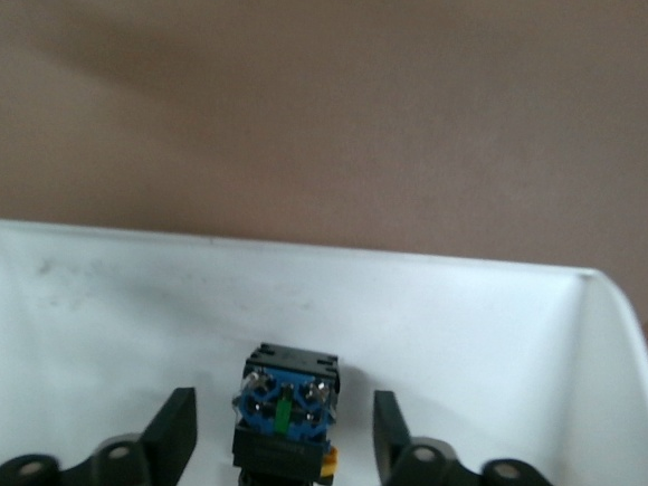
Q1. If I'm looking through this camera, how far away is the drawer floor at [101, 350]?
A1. 19.6 cm

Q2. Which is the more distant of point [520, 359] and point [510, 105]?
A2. point [510, 105]

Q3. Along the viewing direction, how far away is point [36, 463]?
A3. 10.5 cm

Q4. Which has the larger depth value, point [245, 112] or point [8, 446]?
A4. point [245, 112]

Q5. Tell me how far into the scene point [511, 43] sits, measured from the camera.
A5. 29.9 cm

